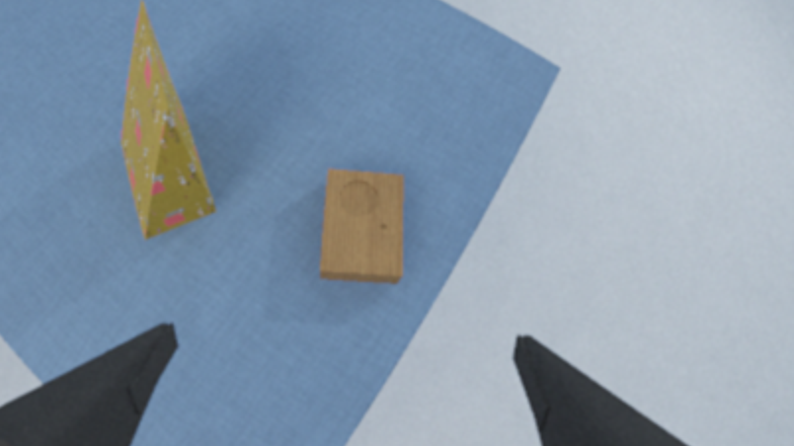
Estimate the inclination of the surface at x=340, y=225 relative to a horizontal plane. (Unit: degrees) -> 1
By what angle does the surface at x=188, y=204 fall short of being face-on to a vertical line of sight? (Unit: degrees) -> 90
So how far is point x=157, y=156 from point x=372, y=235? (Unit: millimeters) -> 165
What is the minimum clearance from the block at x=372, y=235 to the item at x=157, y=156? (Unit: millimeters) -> 89
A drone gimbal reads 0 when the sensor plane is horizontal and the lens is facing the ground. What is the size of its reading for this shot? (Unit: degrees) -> 23
